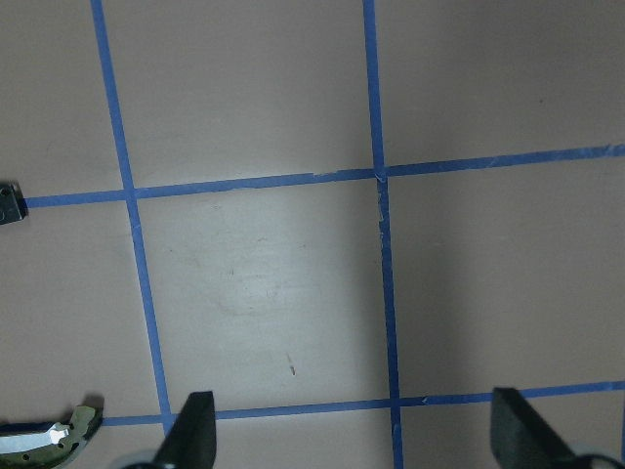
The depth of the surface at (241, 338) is 45.8 cm.
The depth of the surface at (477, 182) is 42.4 cm.
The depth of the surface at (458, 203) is 42.8 cm.
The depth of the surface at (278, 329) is 45.6 cm.
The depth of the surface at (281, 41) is 40.2 cm.
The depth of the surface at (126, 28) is 40.1 cm.
